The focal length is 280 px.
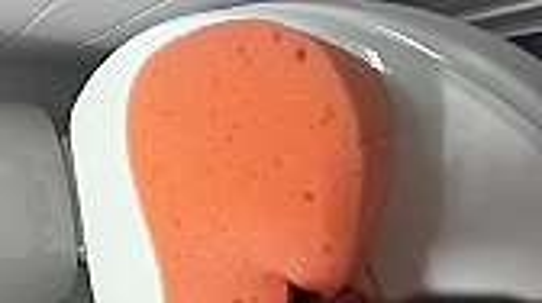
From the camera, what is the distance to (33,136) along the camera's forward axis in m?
0.415

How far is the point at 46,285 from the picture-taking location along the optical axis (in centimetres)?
44.9

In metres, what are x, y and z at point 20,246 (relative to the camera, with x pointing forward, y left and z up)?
(0.402, 0.348, -0.133)

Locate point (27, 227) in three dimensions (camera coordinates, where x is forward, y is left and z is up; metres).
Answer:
(0.406, 0.342, -0.106)

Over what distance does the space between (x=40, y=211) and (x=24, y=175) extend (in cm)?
5.7

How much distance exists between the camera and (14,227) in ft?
1.295

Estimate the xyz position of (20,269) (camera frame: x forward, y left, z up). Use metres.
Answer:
(0.408, 0.354, -0.168)

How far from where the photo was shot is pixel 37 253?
41.8 centimetres

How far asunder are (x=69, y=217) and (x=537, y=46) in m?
0.733

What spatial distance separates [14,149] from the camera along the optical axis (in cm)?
39.7

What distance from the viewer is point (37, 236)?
0.416 meters

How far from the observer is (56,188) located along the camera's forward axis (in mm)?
430

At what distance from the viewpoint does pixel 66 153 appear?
17.52 inches

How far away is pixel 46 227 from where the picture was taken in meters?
0.423
